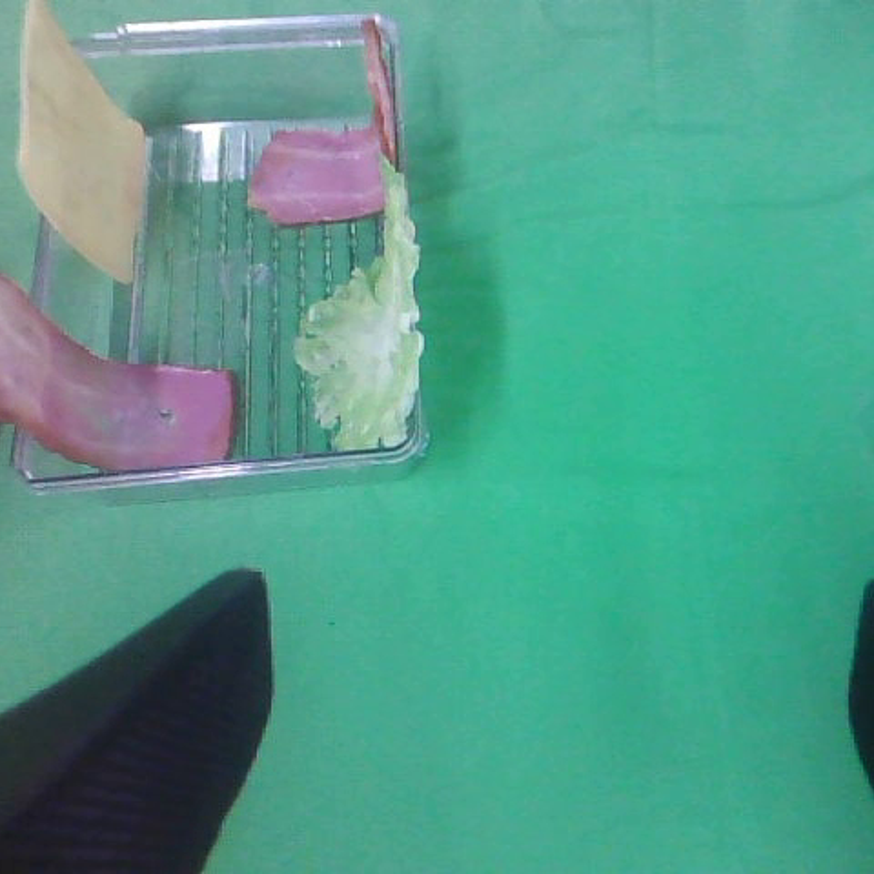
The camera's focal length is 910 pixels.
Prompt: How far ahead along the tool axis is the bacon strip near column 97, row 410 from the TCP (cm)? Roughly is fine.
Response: 21cm.

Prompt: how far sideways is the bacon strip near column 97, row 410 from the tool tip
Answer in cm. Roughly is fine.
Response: Left 17cm.

